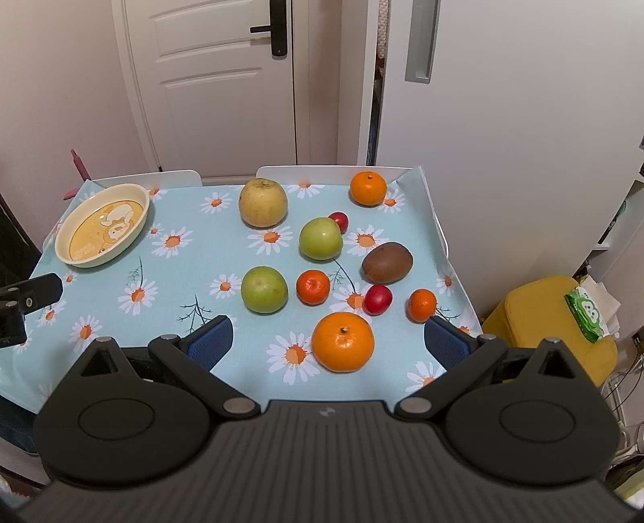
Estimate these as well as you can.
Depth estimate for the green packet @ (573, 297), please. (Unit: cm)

Around 69.1 centimeters.

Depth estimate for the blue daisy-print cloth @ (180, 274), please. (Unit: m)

Roughly 0.376 meters from the viewpoint.

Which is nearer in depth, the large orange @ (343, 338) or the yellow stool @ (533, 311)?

The large orange is nearer the lens.

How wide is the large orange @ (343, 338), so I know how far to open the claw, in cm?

6.1 centimeters wide.

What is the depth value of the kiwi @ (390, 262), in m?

Close to 0.355 meters.

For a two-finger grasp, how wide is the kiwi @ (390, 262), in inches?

About 2.6 inches, judging by the image.

